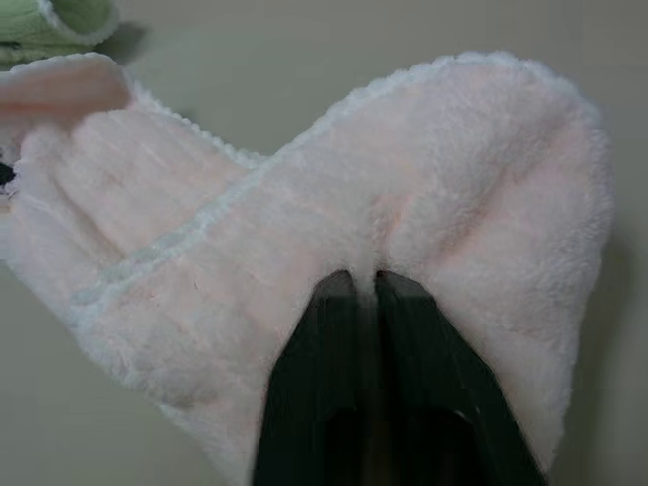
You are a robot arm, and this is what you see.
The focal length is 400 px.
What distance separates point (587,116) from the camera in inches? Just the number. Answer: 4.0
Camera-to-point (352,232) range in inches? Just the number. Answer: 4.0
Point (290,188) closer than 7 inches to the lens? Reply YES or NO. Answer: YES.
